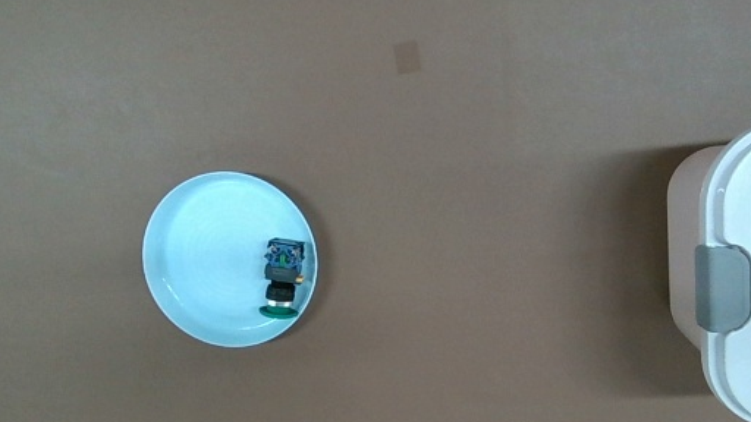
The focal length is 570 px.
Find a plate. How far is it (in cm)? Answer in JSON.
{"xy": [209, 229], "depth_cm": 59.6}
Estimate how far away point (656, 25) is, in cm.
53.2
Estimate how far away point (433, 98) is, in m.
0.559
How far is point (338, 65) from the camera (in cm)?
56.2
